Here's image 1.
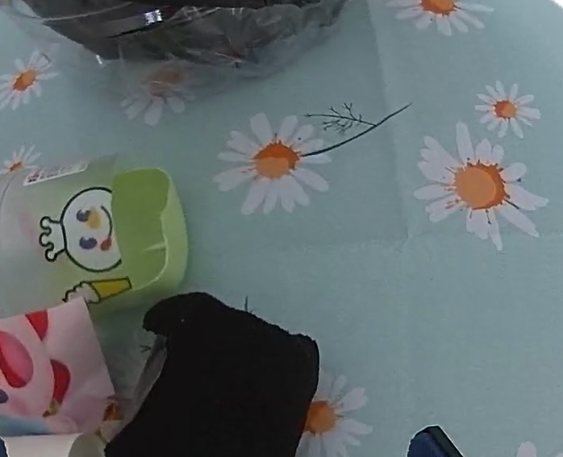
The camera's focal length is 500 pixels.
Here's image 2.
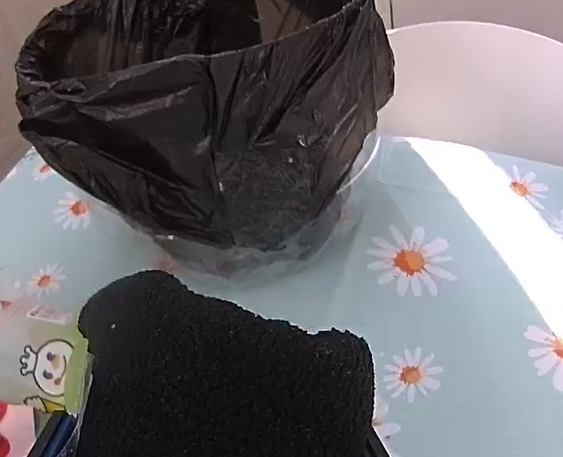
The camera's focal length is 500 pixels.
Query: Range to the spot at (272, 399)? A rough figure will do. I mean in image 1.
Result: 17cm
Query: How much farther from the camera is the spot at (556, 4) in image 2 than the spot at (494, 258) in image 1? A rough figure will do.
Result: 82cm
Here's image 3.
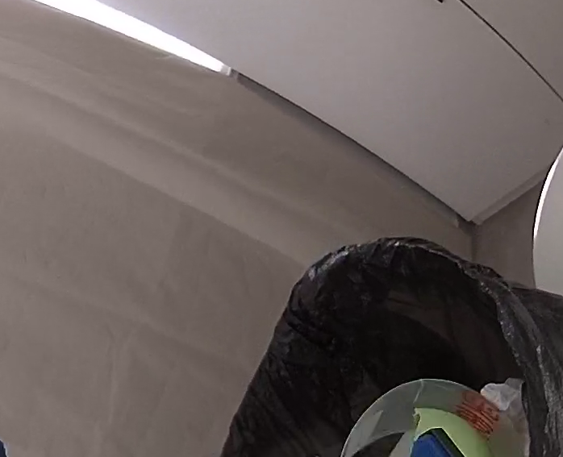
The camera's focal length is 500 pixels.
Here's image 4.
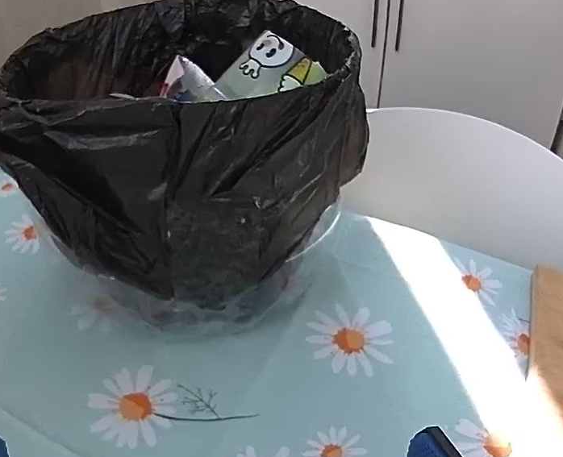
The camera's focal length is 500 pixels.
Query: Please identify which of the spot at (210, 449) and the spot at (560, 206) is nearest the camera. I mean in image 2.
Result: the spot at (210, 449)
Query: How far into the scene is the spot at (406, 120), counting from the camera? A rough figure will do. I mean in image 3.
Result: 126cm
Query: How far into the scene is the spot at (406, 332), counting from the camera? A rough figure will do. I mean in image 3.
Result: 31cm
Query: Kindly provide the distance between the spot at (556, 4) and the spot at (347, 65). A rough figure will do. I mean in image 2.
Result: 116cm
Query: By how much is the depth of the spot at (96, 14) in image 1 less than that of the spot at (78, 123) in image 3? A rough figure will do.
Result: 68cm
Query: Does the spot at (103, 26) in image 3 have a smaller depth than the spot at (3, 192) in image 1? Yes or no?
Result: no
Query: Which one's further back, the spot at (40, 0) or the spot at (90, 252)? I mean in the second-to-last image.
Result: the spot at (40, 0)
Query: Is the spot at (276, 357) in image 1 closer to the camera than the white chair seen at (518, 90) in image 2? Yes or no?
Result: yes
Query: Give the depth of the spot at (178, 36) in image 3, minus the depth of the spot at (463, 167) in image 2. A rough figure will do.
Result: 73cm
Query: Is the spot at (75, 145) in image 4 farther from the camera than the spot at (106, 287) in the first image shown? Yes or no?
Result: yes
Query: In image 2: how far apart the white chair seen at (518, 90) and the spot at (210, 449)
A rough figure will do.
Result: 51cm
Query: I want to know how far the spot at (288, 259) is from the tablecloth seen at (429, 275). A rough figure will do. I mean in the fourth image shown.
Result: 18cm
